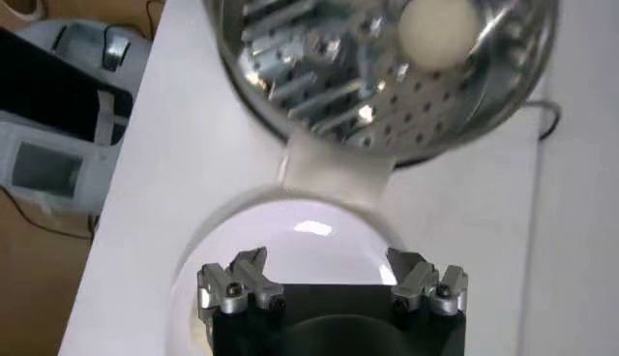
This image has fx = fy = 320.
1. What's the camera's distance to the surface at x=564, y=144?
about 494 mm
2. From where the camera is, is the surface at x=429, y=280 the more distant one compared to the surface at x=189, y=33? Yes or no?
no
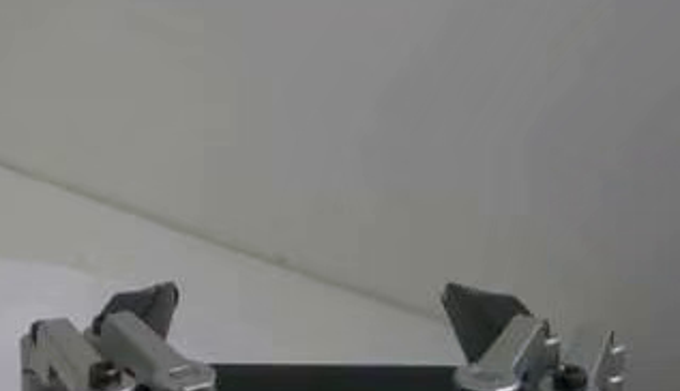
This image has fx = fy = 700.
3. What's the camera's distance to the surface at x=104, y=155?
about 573 mm
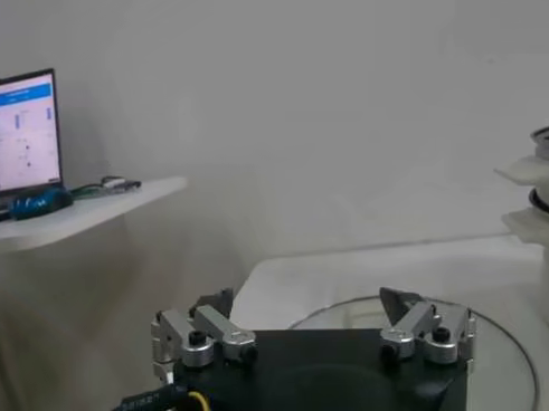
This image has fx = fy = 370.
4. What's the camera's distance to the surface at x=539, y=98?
about 624 mm
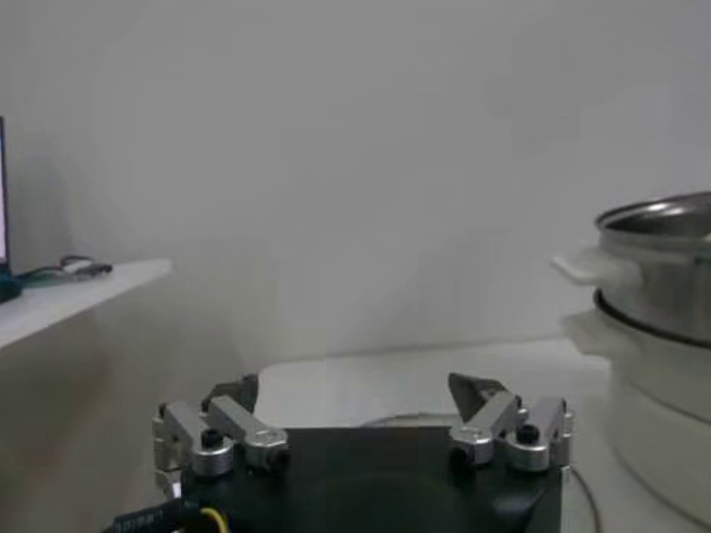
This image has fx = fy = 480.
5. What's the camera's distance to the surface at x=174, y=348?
about 814 mm
